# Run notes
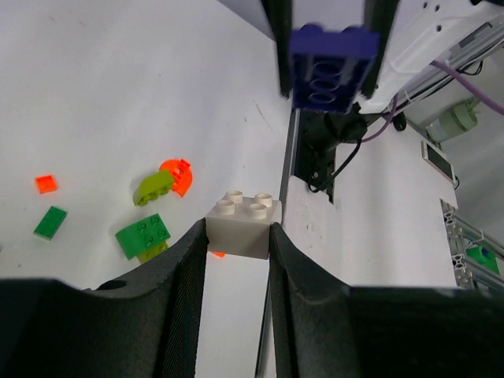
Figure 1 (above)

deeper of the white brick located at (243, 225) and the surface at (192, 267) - the white brick located at (243, 225)
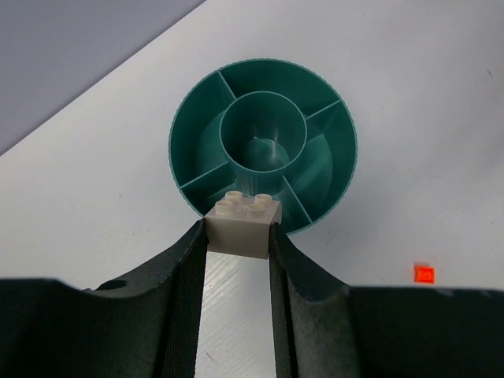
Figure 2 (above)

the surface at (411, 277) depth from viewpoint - 0.31 m
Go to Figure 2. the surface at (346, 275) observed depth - 0.31 m
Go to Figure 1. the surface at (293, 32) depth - 0.11 m
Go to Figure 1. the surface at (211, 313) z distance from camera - 0.37 m
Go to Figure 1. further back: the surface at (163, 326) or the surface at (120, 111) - the surface at (120, 111)
